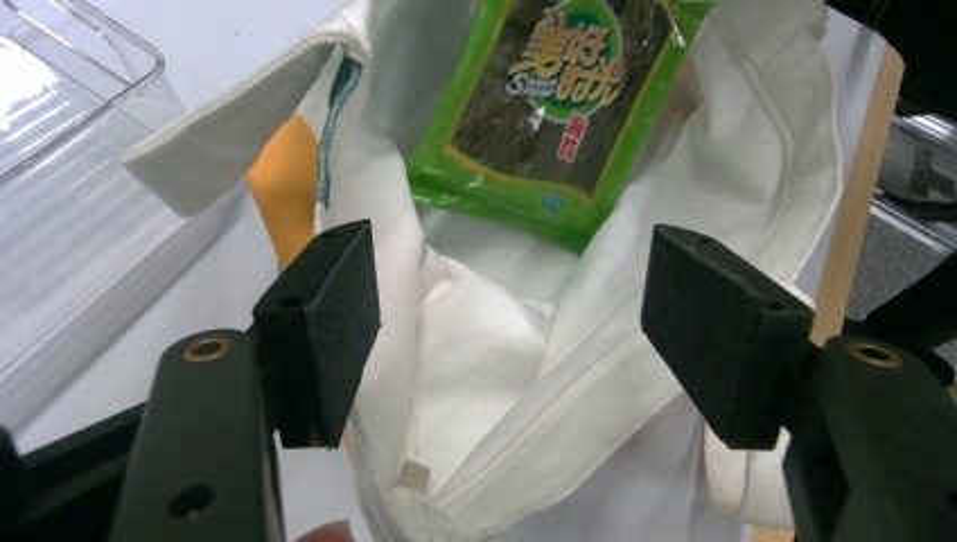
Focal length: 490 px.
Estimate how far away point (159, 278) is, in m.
0.220
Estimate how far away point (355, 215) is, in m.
0.167
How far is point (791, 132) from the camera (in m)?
0.221
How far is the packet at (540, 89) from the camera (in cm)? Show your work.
Actual span ≈ 9.4 cm
Endpoints: (462, 53), (644, 138)
Span in the image = √((644 − 462)² + (138 − 53)²) = 201 px
Depth = focal length × actual span / span in the image = 490 × 9.4 / 201 = 22.9 cm
